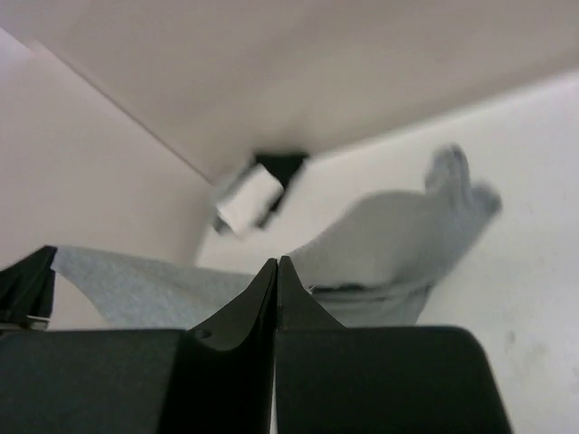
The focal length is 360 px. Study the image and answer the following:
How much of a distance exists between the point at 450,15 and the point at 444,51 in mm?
62

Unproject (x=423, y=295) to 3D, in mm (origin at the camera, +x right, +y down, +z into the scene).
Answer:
(191, 108, 509)

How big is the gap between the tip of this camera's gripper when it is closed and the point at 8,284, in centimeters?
37.3

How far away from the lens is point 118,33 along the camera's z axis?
0.703 meters

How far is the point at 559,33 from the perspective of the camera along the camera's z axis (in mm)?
549

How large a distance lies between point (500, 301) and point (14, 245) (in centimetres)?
85.6

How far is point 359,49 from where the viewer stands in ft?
2.087

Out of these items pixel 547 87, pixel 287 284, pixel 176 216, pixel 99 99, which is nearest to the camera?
pixel 287 284

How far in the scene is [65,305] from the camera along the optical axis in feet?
2.479

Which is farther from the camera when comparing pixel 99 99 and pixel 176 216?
pixel 176 216

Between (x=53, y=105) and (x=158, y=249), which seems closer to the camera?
(x=53, y=105)

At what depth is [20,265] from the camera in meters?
0.386

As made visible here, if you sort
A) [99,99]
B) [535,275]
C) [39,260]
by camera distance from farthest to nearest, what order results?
1. [99,99]
2. [535,275]
3. [39,260]

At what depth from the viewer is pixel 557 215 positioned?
472 millimetres

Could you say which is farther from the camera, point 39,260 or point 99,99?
point 99,99

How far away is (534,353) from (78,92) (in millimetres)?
1020

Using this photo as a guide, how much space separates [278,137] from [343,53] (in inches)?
11.33

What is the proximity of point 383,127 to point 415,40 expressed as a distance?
0.646 ft

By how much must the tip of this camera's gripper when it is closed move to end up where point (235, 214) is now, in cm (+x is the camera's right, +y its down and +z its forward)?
(-13.0, -3.3, 71.8)

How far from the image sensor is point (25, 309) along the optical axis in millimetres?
374

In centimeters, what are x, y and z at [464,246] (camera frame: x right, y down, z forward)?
(25.6, 3.9, 52.3)

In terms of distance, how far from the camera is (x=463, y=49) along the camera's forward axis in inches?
23.58

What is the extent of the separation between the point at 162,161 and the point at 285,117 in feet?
1.352

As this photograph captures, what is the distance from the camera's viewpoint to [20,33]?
75.4 cm

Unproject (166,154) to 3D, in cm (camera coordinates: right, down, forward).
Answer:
(-36.1, -19.2, 103.2)

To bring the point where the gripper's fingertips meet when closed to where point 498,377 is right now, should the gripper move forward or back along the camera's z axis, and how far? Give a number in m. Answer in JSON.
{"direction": "forward", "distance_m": 0.271}

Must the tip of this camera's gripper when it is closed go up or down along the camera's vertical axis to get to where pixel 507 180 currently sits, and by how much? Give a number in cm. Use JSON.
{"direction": "up", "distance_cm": 8.0}
